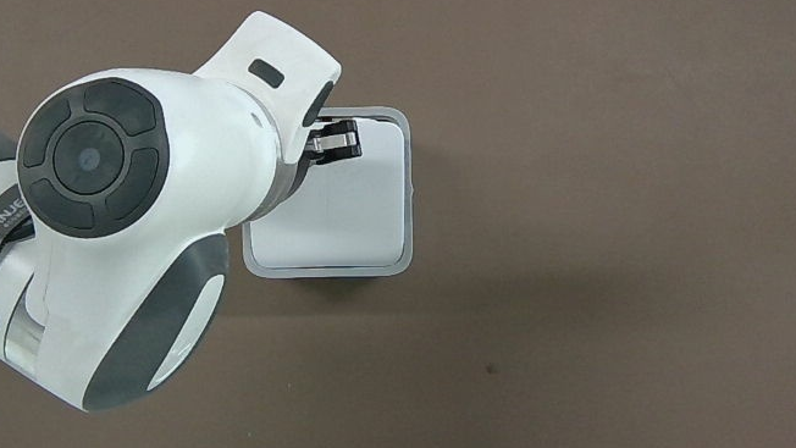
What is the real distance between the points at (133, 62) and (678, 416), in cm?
65.5
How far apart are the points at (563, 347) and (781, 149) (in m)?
0.301
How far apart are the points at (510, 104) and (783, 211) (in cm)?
29.5
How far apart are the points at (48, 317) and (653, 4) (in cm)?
71.6
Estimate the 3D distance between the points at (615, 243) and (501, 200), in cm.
12.4
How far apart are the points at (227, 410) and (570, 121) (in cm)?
45.3
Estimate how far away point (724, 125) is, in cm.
85.3
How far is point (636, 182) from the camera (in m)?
0.852
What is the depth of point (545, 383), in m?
0.836
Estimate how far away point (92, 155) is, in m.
0.369
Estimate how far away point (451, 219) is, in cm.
84.9
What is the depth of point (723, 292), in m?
0.842
